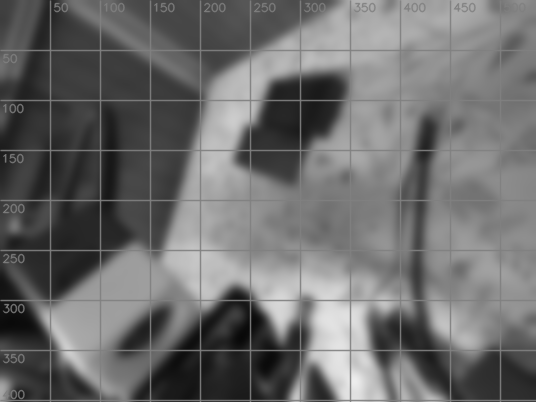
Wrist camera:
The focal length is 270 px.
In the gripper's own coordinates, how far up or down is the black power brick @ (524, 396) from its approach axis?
down 5.9 centimetres

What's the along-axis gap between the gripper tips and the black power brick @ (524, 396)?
roughly 2.9 centimetres

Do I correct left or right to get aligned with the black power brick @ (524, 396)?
right

